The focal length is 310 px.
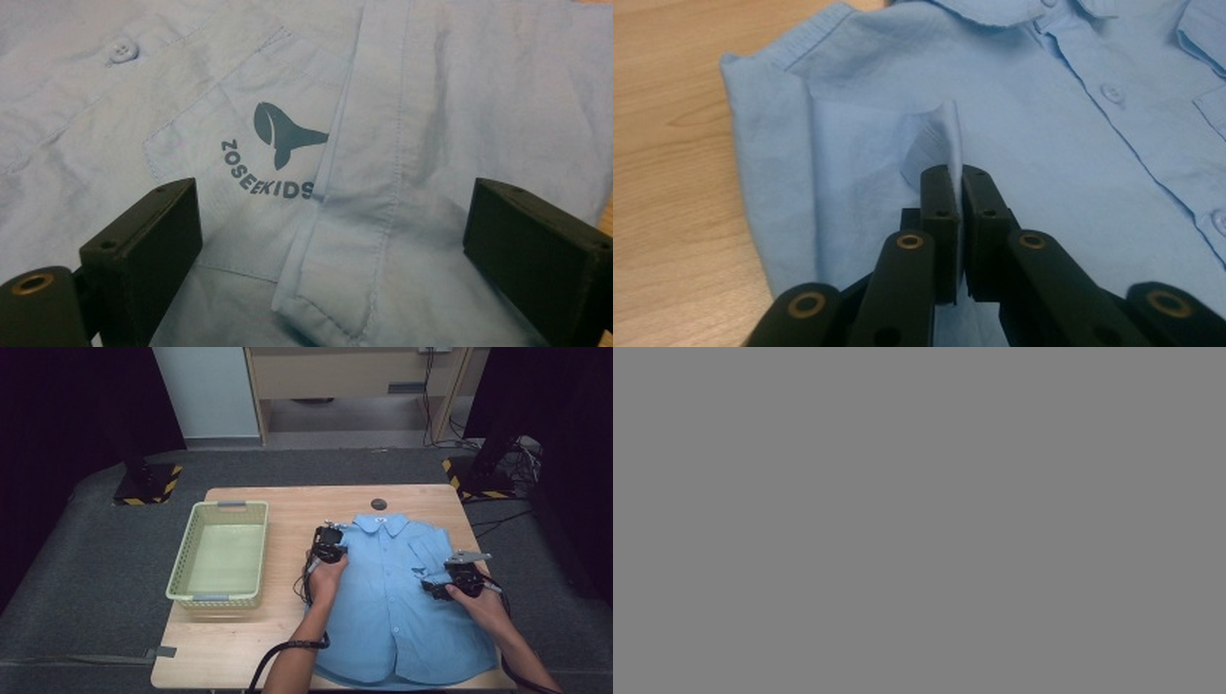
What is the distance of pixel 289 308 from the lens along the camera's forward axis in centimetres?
9.2

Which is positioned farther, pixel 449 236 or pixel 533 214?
pixel 449 236

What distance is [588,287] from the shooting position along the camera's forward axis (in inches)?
2.44

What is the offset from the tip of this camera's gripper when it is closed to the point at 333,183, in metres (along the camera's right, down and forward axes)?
(0.003, -0.004, 0.024)

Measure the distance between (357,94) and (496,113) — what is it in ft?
0.22

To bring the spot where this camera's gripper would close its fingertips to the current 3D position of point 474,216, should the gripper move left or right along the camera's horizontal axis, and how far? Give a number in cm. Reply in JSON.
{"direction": "right", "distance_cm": 4.2}

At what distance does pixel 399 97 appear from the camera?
16.1cm

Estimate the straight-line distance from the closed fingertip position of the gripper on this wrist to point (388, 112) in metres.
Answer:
0.07

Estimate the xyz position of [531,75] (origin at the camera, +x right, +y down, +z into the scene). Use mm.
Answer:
(111, -48, 153)

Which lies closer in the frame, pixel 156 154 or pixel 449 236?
pixel 449 236

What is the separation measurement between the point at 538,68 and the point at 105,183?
0.22m

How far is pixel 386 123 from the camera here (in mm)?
155

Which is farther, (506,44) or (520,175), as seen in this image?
(506,44)

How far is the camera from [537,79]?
0.499 ft

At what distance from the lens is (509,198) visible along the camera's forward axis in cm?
8.1

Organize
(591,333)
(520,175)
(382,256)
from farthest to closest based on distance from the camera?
(520,175) → (382,256) → (591,333)

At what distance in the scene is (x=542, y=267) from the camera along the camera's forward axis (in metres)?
0.07

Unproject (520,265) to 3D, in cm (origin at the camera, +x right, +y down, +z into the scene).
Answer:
(5.4, 2.3, 7.8)

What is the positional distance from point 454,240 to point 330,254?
0.136 feet

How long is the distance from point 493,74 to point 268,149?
0.387 ft

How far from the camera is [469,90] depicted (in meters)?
0.15

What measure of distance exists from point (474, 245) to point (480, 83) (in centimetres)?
9.3

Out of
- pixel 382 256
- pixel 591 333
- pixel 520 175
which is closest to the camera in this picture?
pixel 591 333

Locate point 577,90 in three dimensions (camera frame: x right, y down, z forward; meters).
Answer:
(0.131, -0.040, 0.149)

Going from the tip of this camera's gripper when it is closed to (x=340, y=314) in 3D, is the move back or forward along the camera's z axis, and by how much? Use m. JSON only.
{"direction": "back", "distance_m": 0.022}

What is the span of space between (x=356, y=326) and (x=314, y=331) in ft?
0.04

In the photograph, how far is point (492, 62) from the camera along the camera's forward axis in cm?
15.6
